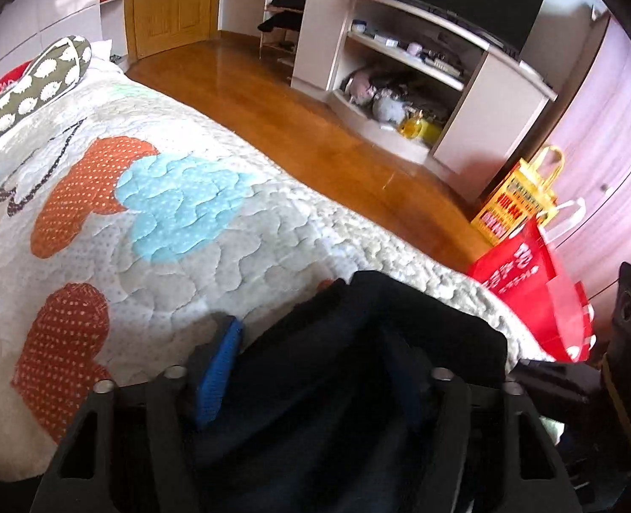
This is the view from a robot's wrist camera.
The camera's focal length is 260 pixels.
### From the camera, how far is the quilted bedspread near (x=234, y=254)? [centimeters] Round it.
Roughly 13 cm.

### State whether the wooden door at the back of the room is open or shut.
The wooden door appears to be shut.

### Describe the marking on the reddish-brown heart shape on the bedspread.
The heart is covered in small pale dots.

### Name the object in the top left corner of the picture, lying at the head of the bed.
It is a pillow.

